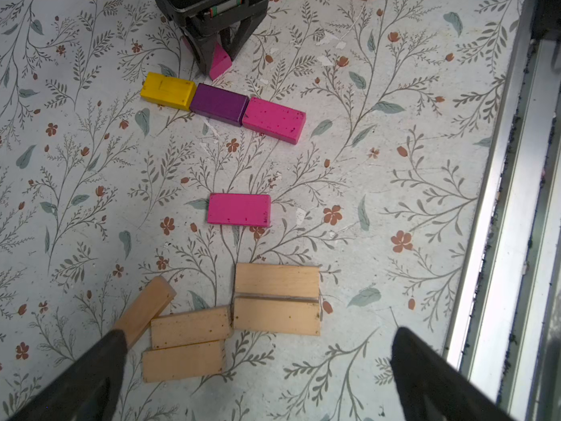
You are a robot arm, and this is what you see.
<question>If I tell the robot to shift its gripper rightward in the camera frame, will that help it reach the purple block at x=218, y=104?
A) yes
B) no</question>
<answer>B</answer>
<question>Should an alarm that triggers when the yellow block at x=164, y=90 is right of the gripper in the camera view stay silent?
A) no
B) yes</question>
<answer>B</answer>
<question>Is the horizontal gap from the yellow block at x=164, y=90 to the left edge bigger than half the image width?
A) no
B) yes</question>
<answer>A</answer>
